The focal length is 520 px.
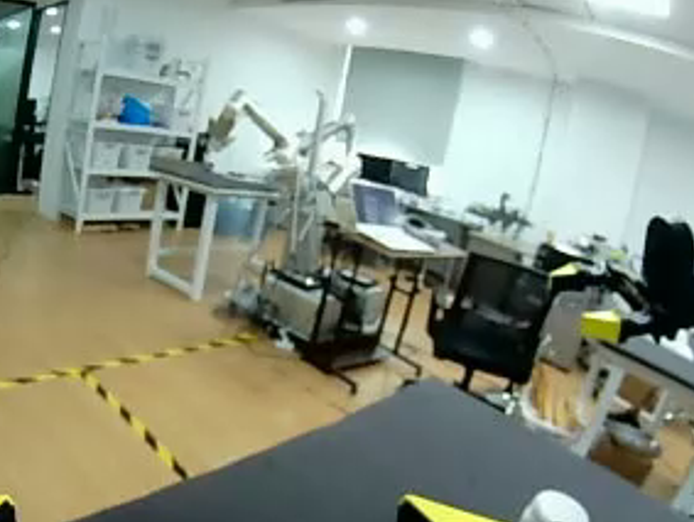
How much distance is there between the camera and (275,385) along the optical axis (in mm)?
2351

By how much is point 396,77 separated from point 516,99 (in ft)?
4.255

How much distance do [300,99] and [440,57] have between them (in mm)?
1586

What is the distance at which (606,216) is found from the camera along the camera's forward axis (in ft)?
12.967

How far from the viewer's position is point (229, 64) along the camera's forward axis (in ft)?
15.542

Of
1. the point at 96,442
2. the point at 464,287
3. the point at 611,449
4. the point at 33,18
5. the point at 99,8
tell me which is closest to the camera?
the point at 96,442

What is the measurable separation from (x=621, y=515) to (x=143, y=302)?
2.738 m

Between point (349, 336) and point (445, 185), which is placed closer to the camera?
point (349, 336)

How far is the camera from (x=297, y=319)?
8.796 feet

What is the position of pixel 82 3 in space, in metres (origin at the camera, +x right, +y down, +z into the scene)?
(-2.083, -2.292, 3.650)

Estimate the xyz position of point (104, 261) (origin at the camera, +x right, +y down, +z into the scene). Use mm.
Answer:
(-1686, -16, 3361)

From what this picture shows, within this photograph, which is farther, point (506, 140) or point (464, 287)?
point (506, 140)

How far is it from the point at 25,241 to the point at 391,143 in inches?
139.44

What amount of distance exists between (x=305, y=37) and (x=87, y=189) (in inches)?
112.12

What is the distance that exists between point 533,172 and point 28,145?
16.221 feet

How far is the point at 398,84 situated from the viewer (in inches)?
200.37

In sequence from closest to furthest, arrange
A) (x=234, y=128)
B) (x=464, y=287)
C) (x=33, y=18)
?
(x=464, y=287) → (x=234, y=128) → (x=33, y=18)

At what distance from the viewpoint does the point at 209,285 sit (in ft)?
11.278

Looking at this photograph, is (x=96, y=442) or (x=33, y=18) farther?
(x=33, y=18)

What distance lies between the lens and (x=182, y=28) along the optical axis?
4.294 meters

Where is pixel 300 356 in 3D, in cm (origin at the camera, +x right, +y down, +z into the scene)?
(-24.1, 50.7, 273.4)

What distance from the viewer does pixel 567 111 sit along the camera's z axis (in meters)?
4.110

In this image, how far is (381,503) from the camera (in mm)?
549
